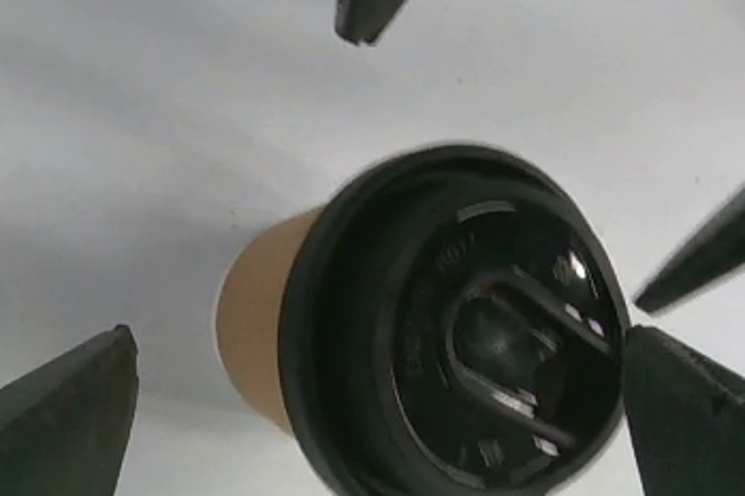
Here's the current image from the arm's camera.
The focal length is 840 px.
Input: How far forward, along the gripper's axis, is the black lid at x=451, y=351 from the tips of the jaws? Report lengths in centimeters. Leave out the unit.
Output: 1.1
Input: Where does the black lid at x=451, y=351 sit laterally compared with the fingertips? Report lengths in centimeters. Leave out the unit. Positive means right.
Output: 1.5
